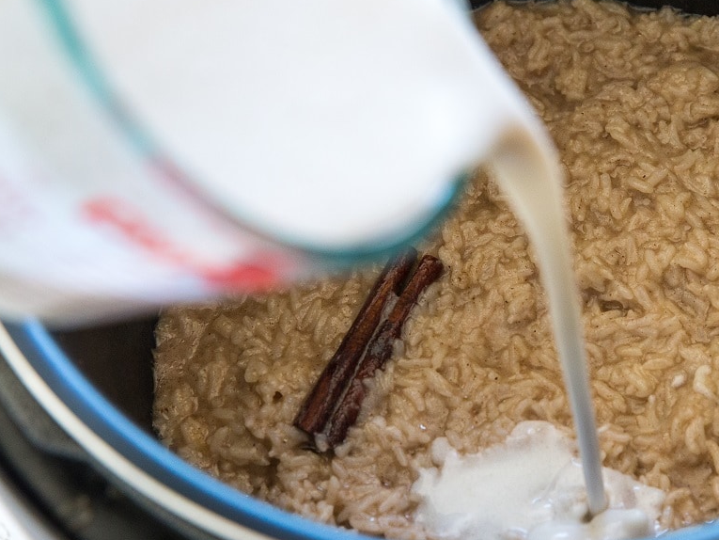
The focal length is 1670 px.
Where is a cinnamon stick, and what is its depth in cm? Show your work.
Pixel: (381, 349)
Edge pixels: (326, 446), (432, 257)
Size in the image = √((432 − 326)² + (446 − 257)²) = 217 px
Real size ≈ 5.8 cm
Distance = focal length × real size ÷ size in the image = 1670 × 5.8 ÷ 217 = 44.6 cm
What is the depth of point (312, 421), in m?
0.430
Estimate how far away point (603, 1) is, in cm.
50.8
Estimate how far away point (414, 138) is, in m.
0.294
